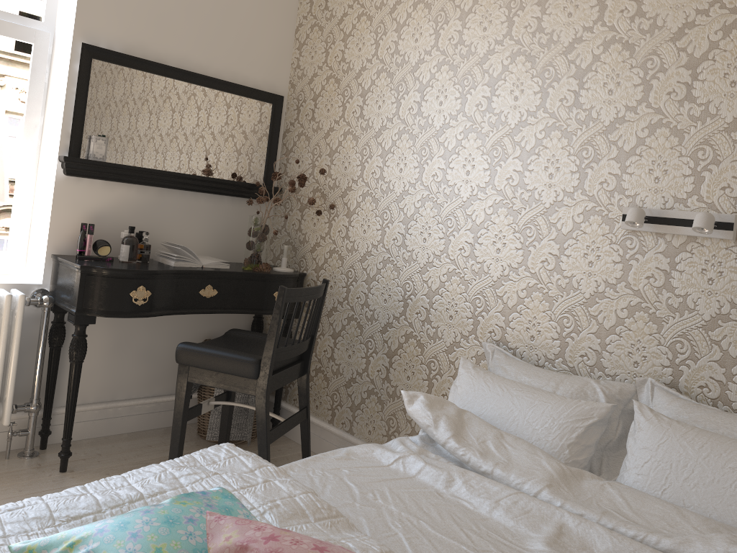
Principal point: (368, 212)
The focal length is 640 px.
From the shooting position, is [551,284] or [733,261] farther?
[551,284]

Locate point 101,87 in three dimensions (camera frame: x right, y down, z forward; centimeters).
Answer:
(-117, -55, 279)

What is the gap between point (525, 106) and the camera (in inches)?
92.6

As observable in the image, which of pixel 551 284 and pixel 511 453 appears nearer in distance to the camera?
pixel 511 453

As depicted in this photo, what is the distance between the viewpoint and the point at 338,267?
3028mm

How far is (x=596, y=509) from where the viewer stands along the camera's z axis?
146 centimetres

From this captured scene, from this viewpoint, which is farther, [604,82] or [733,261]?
[604,82]

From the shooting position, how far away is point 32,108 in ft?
9.29

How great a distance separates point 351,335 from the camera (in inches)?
115

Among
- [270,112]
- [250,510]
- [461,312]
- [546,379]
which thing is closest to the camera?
[250,510]

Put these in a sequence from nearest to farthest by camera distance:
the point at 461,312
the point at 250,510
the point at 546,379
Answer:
the point at 250,510 → the point at 546,379 → the point at 461,312

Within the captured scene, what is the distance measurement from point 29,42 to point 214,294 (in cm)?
138

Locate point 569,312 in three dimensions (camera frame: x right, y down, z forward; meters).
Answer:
(0.68, 0.34, 2.15)

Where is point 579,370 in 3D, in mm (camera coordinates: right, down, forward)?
(698, 523, 2105)

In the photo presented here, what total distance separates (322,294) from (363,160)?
708 millimetres

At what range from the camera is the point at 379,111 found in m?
2.92

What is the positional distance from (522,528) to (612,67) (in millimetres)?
1458

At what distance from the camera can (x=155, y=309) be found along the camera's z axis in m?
2.61

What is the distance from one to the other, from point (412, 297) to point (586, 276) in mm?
787

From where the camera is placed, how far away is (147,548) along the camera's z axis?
91 cm

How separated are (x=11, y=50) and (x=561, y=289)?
2493 mm

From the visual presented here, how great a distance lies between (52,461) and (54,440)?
195mm

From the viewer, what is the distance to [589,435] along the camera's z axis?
5.77 ft
